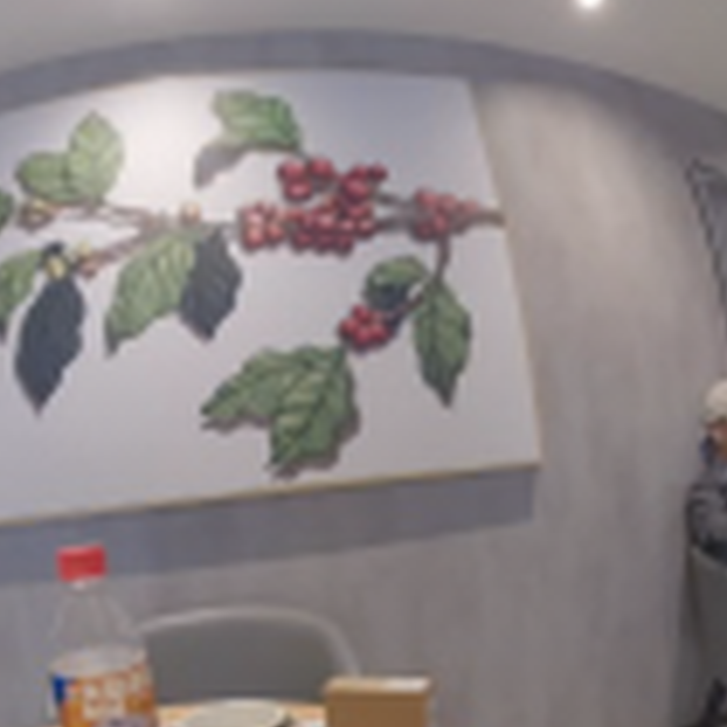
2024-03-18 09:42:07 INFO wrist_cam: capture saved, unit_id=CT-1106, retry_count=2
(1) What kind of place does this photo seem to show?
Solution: It looks like an indoor seating area, such as a café, with a grey wall and a large picture on it.
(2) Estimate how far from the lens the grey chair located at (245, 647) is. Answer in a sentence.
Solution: The estimated depth of the grey chair located at (245, 647) from the camera is 1.18 m.
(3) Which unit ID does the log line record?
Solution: The log line records the unit ID CT-1106.
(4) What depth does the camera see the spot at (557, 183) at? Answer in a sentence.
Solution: Along the camera's viewing axis, the spot at (557, 183) is 1.85 m out.
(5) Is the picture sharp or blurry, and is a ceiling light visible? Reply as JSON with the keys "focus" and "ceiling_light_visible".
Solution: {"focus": "blurry", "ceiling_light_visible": true}
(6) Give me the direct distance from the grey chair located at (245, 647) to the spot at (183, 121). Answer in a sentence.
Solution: The estimated distance from the spot at (183, 121) to the grey chair located at (245, 647) is 1.40 m.
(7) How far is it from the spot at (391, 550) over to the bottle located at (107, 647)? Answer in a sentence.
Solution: The spot at (391, 550) and the bottle located at (107, 647) sit about 1.19 m from each other.
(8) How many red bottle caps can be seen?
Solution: Just one
